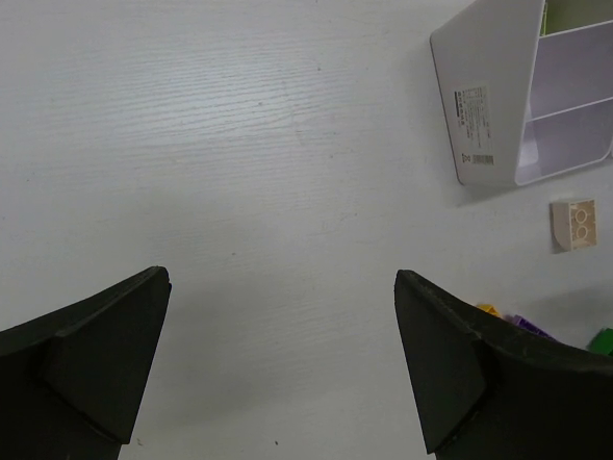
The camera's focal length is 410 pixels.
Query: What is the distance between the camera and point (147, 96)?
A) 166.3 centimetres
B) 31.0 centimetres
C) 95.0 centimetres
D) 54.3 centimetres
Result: B
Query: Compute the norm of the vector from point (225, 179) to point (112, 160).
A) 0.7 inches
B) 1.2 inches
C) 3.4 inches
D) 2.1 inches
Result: C
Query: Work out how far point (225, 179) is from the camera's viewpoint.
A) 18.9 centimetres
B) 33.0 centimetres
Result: B
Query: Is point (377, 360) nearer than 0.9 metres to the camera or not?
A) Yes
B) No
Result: A
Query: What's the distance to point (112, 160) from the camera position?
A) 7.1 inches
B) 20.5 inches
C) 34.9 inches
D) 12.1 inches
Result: D
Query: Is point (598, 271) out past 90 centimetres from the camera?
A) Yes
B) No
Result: B
